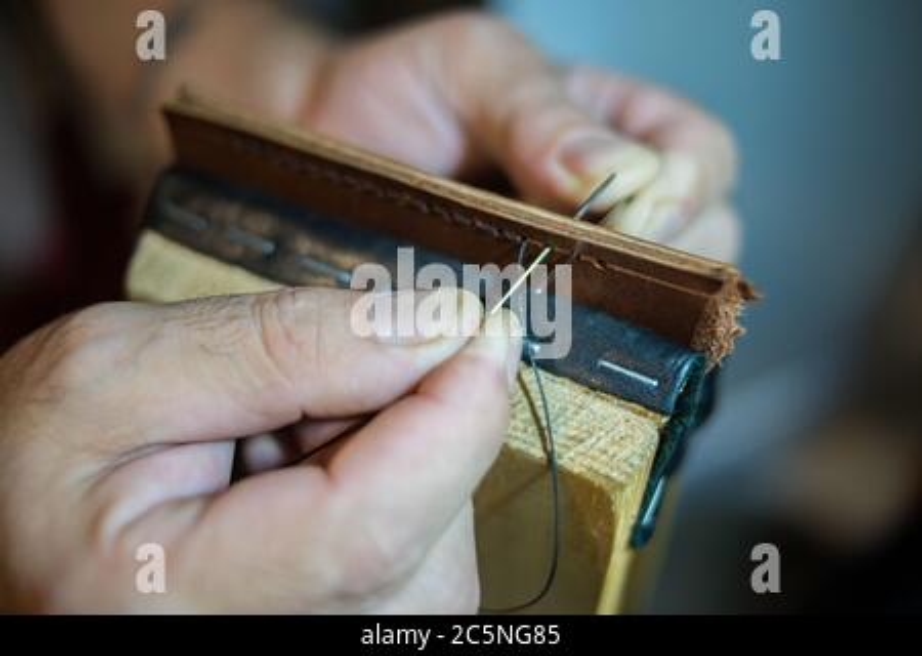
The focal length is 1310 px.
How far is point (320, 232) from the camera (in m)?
0.271
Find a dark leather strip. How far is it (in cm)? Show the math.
Pixel: (466, 222)
Opposite edges: (171, 124), (736, 312)
Size in the image = sqrt((736 - 171)^2 + (312 - 124)^2) = 595 px
True size ≈ 11.4 cm
Distance from the camera = focal length * true size / size in the image = 1310 * 11.4 / 595 = 25.1 cm
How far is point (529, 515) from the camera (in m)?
0.252
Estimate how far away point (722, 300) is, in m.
0.230
